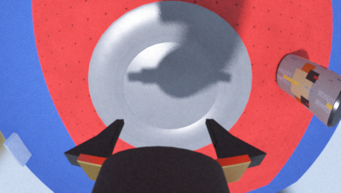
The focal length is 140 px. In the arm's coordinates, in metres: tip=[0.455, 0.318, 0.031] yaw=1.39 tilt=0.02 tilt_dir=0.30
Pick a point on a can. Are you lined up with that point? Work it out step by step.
Can: pixel (312, 87)
Spot straight below the gripper: (165, 83)
Gap right in the picture ≈ 0.179 m
Gap up in the picture ≈ 0.030 m, after correcting for the viewing angle (in raw pixels, the point is below the landing spot)
Picture right, in the arm's axes = (cos(yaw), sin(yaw)) = (cos(1.39), sin(1.39)) = (0.180, 0.984)
Picture up, in the arm's axes = (-sin(yaw), cos(yaw)) = (-0.984, 0.180)
Move = gap right * picture right + gap up * picture up = 0.179 * (0.180, 0.984) + 0.030 * (-0.984, 0.180) = (0.003, 0.182) m
Target = tip + move = (0.455, 0.318) + (0.003, 0.182) = (0.458, 0.500) m
Length of the move = sqrt(0.003^2 + 0.182^2) = 0.182 m
Lined up (within 0.02 m)? 0.182 >= 0.02, so no
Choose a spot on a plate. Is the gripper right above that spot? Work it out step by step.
Plate: pixel (169, 75)
Spot straight below the gripper: (165, 83)
Gap right in the picture ≈ 0.006 m
Gap up in the picture ≈ 0.011 m
Picture right, in the arm's axes = (cos(yaw), sin(yaw)) = (cos(1.39), sin(1.39)) = (0.180, 0.984)
Picture up, in the arm's axes = (-sin(yaw), cos(yaw)) = (-0.984, 0.180)
Move = gap right * picture right + gap up * picture up = 0.006 * (0.180, 0.984) + 0.011 * (-0.984, 0.180) = (-0.010, 0.008) m
Target = tip + move = (0.455, 0.318) + (-0.010, 0.008) = (0.445, 0.326) m
Length of the move = sqrt((-0.010)^2 + 0.008^2) = 0.013 m
Lined up (within 0.02 m)? 0.013 < 0.02, so yes
